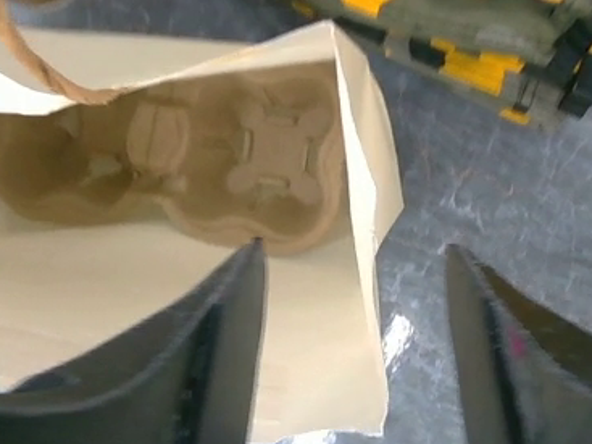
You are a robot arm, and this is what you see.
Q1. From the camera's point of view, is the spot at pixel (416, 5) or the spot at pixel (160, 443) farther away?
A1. the spot at pixel (416, 5)

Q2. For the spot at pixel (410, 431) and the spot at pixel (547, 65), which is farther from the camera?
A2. the spot at pixel (410, 431)

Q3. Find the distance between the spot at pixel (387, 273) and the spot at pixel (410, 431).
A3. 4.2 inches

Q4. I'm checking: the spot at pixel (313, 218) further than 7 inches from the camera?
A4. yes

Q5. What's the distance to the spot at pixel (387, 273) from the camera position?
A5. 16.6 inches

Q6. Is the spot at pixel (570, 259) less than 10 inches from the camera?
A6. no

